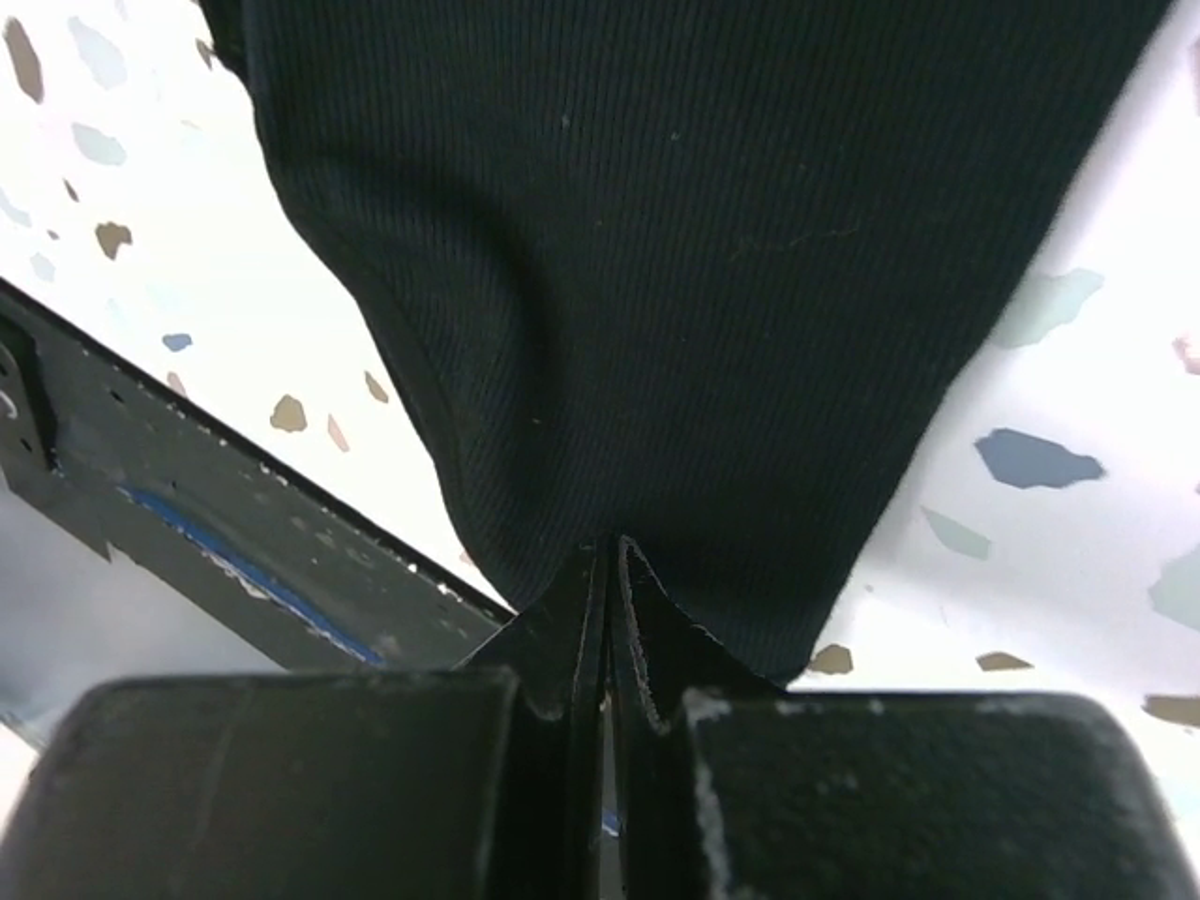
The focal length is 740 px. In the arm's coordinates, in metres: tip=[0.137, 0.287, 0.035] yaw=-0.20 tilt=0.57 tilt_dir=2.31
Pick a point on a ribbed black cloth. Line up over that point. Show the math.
Ribbed black cloth: pixel (677, 257)
Where the gripper would land: (635, 518)
Error right in the picture ≈ 0.006 m
Error up in the picture ≈ 0.055 m
Picture right, in the arm's axes = (cos(yaw), sin(yaw)) = (cos(-0.20), sin(-0.20)) = (0.980, -0.199)
Picture up, in the arm's axes = (-sin(yaw), cos(yaw)) = (0.199, 0.980)
Move = error right × picture right + error up × picture up = 0.006 × (0.980, -0.199) + 0.055 × (0.199, 0.980) = (0.017, 0.053) m
Target = tip + move = (0.137, 0.287) + (0.017, 0.053) = (0.154, 0.340) m
Length of the move = √(0.017² + 0.053²) = 0.056 m
Already lined up (within 0.02 m)? 0.056 ≥ 0.02, so no
